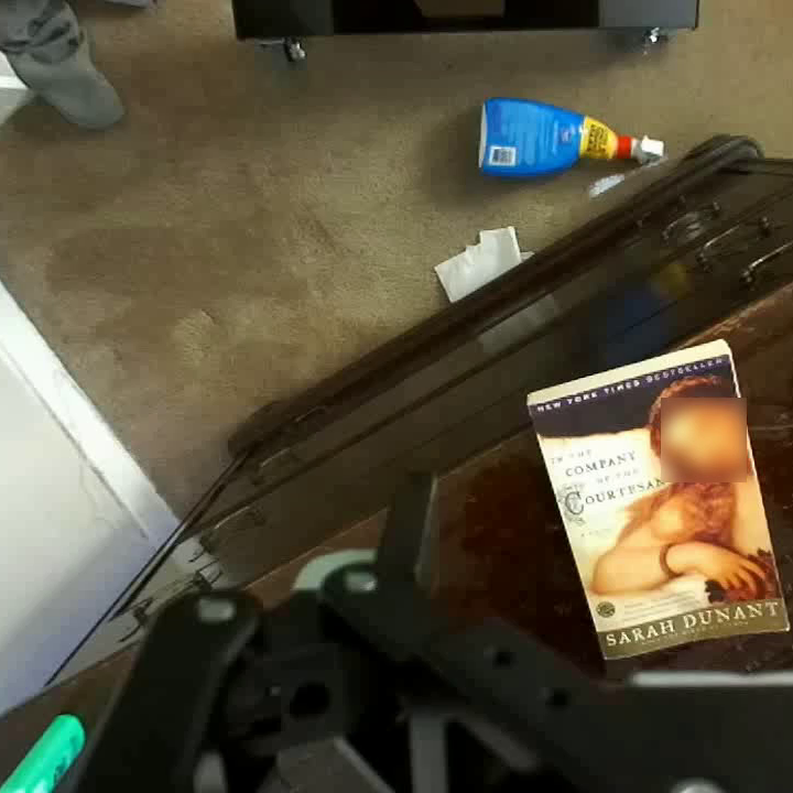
How far off is the book @ 666,596 from whoever took this picture in meters? Digits only.
Answer: 0.588
Let's figure out how wide the book @ 666,596 is. Answer in meters. Digits only.
Answer: 0.138
